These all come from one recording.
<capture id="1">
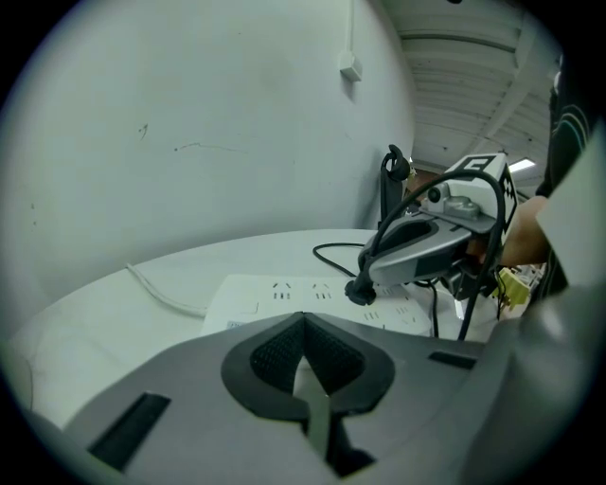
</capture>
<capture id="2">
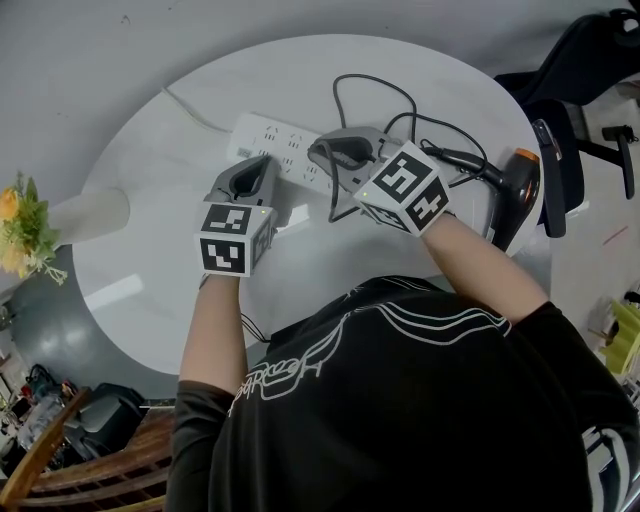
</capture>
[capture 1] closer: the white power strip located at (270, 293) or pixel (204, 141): The white power strip located at (270, 293).
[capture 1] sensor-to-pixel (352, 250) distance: 12 in.
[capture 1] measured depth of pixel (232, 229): 12 in.
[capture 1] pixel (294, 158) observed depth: 14 in.
